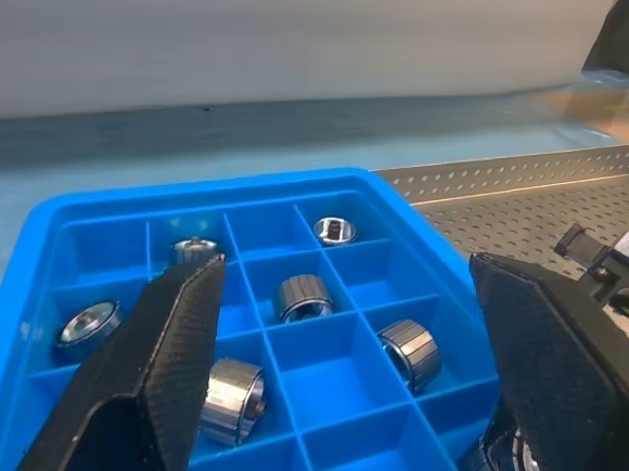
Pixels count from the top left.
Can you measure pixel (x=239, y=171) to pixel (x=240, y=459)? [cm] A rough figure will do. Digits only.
32
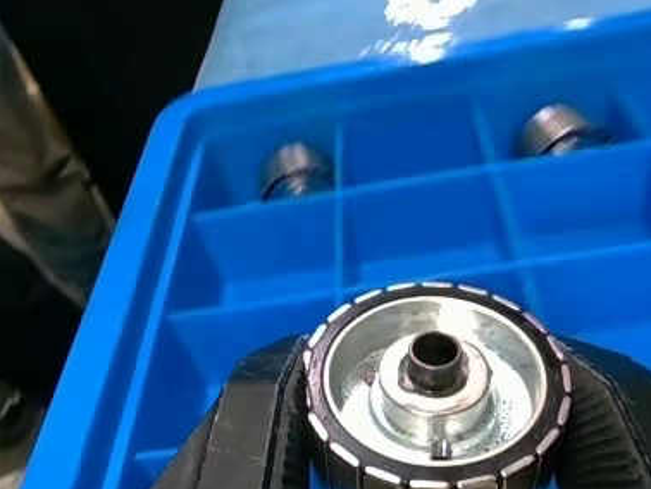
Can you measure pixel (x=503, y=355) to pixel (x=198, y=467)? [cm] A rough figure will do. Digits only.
4
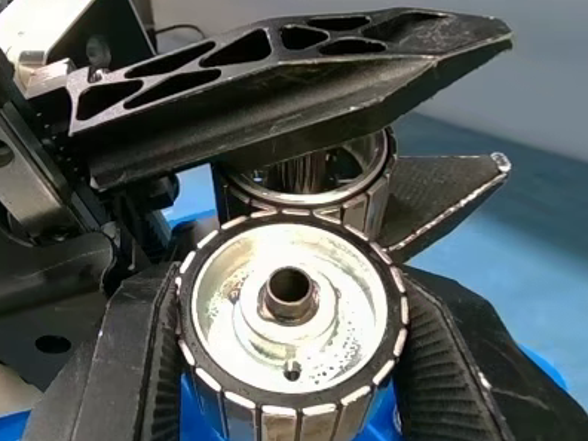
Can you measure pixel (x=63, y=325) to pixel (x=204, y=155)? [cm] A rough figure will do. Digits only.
4
